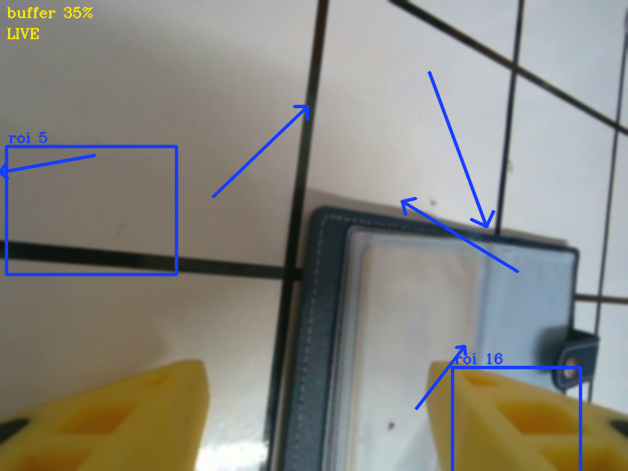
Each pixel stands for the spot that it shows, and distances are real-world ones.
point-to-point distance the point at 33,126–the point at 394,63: 0.112 m
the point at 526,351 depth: 0.170 m
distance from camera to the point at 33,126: 0.086 m
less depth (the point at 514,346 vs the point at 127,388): the point at 127,388
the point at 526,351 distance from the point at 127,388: 0.163 m
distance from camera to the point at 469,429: 0.070 m
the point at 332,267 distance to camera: 0.118 m
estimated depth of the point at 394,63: 0.138 m
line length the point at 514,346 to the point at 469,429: 0.112 m
